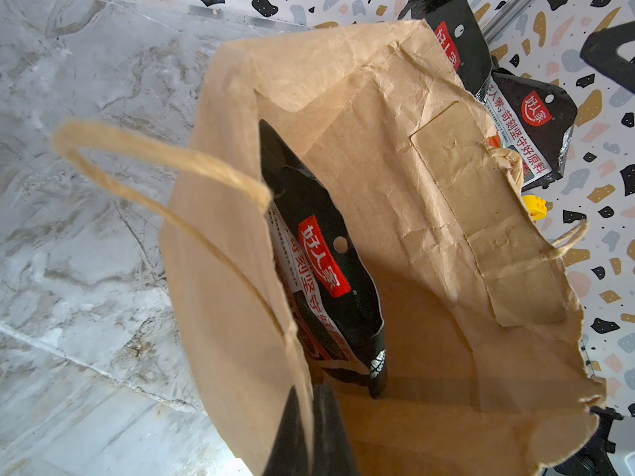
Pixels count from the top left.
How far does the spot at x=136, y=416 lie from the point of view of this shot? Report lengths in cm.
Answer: The camera is 27.7 cm from the spot at x=136, y=416.
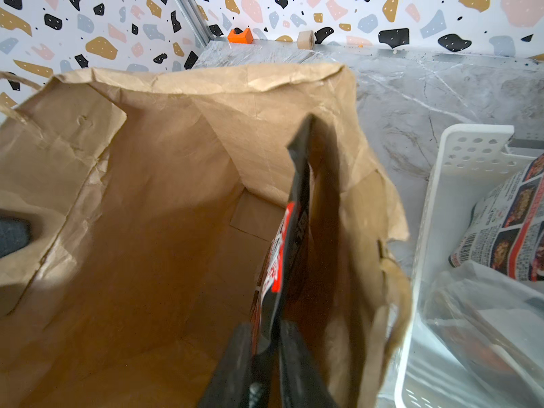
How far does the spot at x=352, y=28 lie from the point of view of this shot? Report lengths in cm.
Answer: The camera is 47.4 cm from the spot at x=352, y=28.
